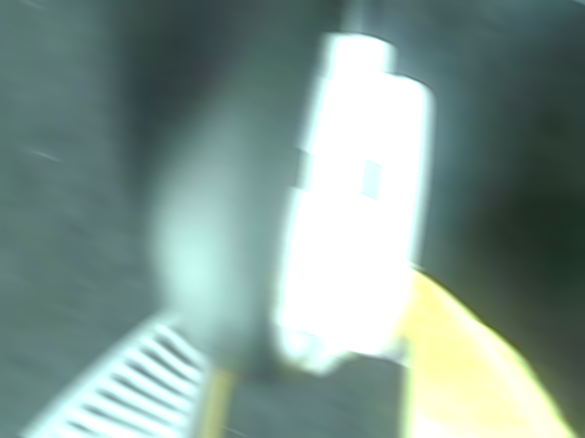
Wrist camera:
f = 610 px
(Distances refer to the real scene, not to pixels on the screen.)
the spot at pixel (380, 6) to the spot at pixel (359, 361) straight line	0.105m
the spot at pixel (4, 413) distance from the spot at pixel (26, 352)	0.021m
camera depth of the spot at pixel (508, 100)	0.173m
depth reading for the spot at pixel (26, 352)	0.202m
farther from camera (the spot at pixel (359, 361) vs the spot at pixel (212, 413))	the spot at pixel (359, 361)
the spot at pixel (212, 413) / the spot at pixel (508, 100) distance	0.122m
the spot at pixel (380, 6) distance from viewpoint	0.182m
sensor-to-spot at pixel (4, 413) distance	0.203m
